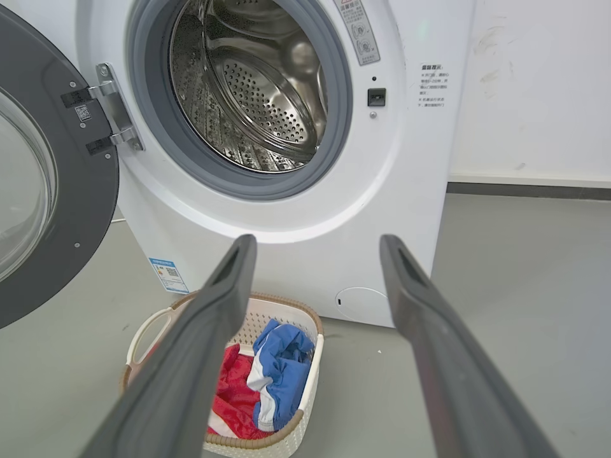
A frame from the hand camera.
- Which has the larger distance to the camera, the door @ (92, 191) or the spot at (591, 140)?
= spot at (591, 140)
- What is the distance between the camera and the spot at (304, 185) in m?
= 0.504
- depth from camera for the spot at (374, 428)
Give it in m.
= 0.532
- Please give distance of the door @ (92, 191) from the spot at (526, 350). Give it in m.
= 0.834
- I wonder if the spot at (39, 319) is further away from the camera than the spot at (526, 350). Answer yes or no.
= yes
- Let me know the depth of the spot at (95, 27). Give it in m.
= 0.444
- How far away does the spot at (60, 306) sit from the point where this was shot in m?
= 0.850
